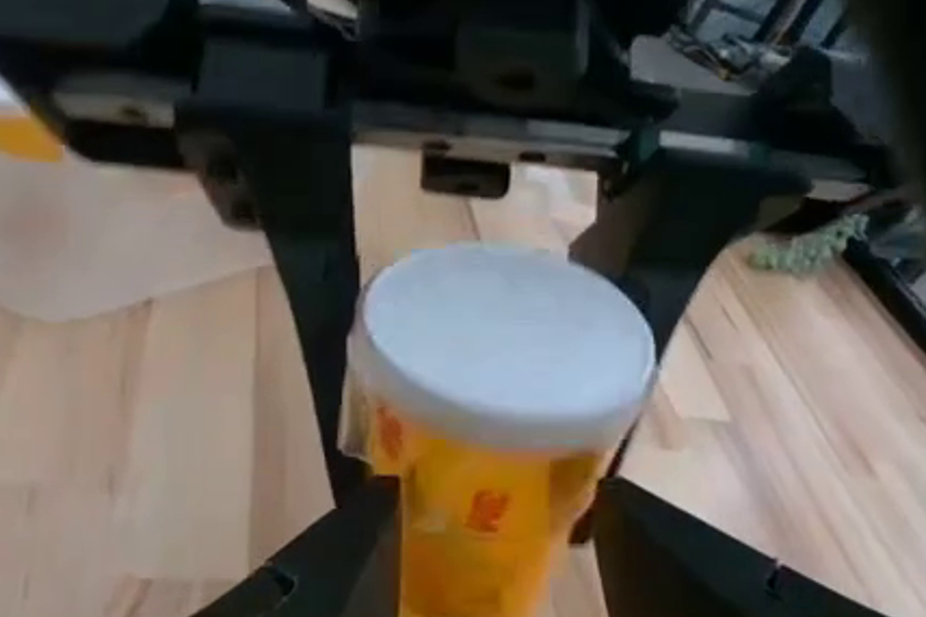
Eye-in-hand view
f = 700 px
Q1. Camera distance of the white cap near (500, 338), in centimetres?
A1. I'd say 9.8 centimetres.

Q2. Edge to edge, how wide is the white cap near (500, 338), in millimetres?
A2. The white cap near (500, 338): about 42 millimetres.

